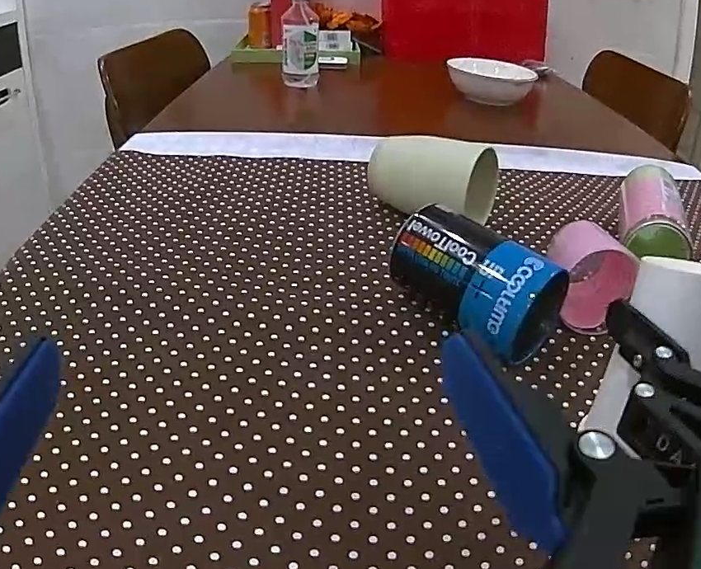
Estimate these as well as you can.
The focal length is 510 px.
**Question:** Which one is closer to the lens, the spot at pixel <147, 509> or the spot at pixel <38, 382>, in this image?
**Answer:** The spot at pixel <38, 382>

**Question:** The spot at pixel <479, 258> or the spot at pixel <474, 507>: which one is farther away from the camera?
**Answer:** The spot at pixel <479, 258>

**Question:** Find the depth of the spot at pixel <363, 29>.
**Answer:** 1145 mm

